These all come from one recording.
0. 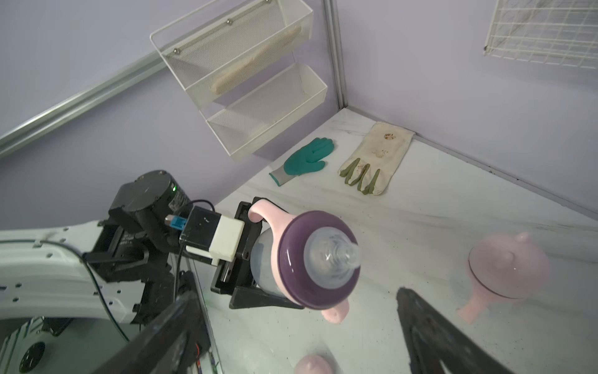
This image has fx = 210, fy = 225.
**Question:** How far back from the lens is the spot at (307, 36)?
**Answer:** approximately 50.9 cm

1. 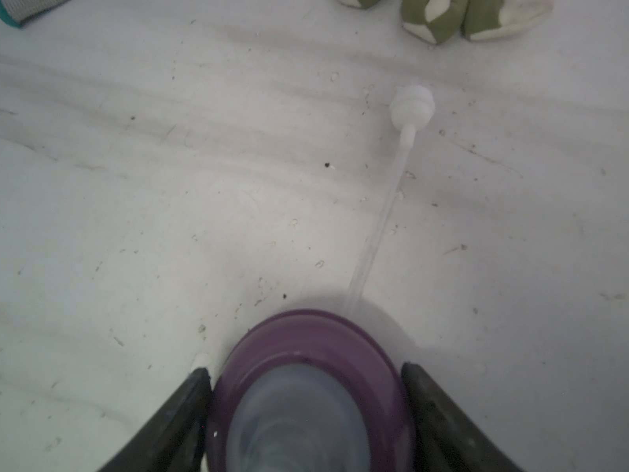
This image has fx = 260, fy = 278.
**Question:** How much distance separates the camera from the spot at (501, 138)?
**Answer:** approximately 12.5 cm

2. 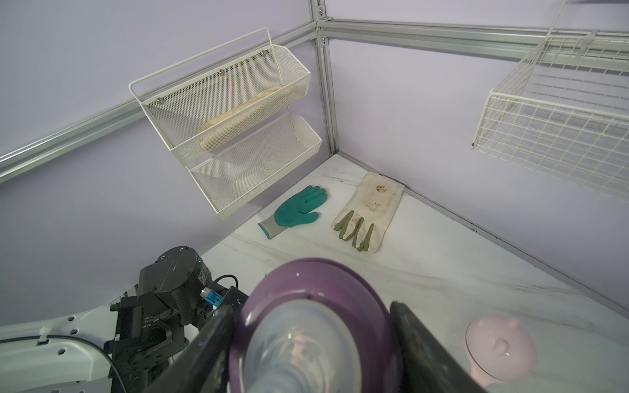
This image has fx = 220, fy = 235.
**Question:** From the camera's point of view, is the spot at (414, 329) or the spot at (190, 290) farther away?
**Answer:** the spot at (190, 290)

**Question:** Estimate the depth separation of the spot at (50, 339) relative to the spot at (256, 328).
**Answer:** approximately 14.3 cm

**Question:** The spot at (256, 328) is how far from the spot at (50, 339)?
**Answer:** approximately 30.0 cm

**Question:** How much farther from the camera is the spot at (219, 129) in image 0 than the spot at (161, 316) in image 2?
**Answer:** 34.6 cm

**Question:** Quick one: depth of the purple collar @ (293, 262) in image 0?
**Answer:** approximately 14.3 cm

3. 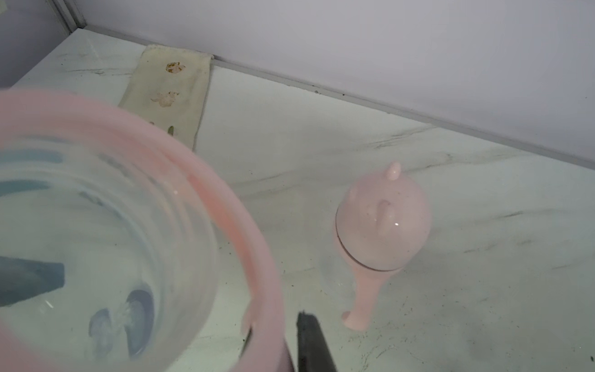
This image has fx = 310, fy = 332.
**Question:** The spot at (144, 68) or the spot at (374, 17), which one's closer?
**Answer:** the spot at (374, 17)

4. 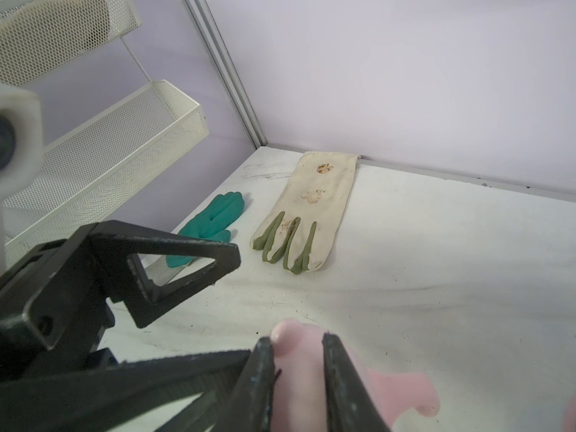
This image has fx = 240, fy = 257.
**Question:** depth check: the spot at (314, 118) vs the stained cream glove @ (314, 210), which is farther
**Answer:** the spot at (314, 118)

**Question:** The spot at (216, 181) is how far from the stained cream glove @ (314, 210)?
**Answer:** approximately 32.0 cm

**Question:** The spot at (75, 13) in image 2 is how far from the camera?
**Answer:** approximately 35.1 cm

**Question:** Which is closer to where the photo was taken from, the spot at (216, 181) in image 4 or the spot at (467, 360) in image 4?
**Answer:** the spot at (467, 360) in image 4

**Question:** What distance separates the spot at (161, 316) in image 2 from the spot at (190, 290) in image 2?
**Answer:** approximately 5.4 cm

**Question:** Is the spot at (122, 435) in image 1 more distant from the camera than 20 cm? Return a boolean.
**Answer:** false

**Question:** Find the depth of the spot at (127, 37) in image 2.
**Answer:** approximately 39.7 cm

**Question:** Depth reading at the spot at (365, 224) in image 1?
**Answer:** approximately 11.7 cm

